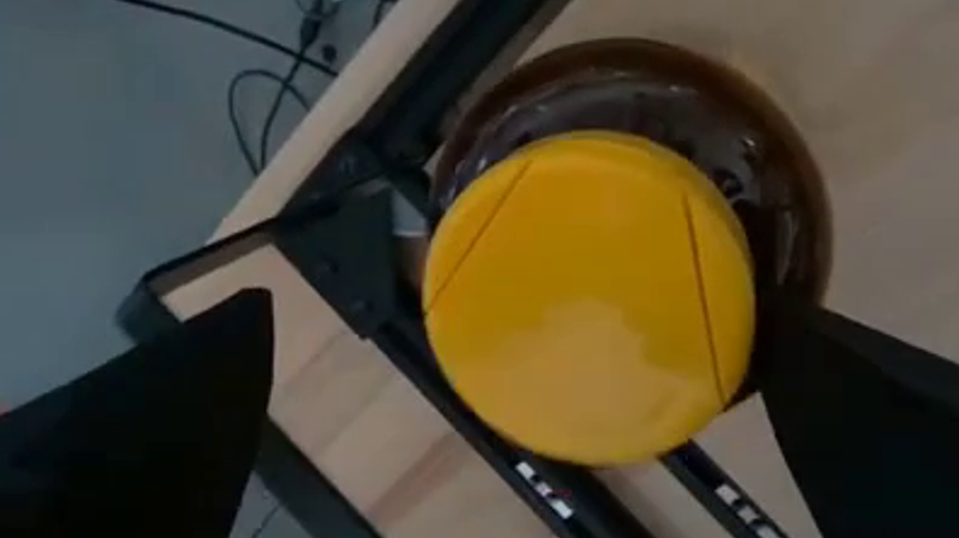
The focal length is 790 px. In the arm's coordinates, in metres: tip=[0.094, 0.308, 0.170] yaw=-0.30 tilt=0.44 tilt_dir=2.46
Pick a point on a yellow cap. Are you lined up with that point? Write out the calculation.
Yellow cap: pixel (587, 282)
Spot straight below the gripper: (533, 333)
Offset right in the picture ≈ 0.008 m
Offset up in the picture ≈ 0.009 m
Picture right, in the arm's axes = (cos(yaw), sin(yaw)) = (cos(-0.30), sin(-0.30)) = (0.955, -0.296)
Picture up, in the arm's axes = (-sin(yaw), cos(yaw)) = (0.296, 0.955)
Move = offset right · picture right + offset up · picture up = 0.008 · (0.955, -0.296) + 0.009 · (0.296, 0.955) = (0.010, 0.006) m
Target = tip + move = (0.094, 0.308) + (0.010, 0.006) = (0.104, 0.314) m
Distance to move = √(0.010² + 0.006²) = 0.012 m
Lined up (within 0.02 m)? 0.012 < 0.02, so yes
